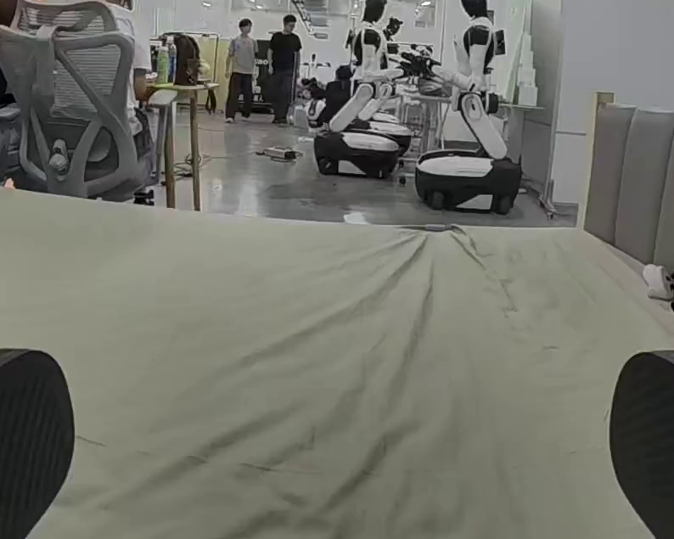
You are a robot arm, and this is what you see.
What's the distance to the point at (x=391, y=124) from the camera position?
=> 172.1 inches
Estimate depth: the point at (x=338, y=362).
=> 25.0 inches
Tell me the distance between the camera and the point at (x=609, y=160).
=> 41.9 inches
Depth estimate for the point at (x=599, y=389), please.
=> 22.6 inches
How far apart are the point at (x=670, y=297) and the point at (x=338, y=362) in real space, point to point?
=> 24.8 inches
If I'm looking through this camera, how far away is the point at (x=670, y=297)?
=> 30.7 inches
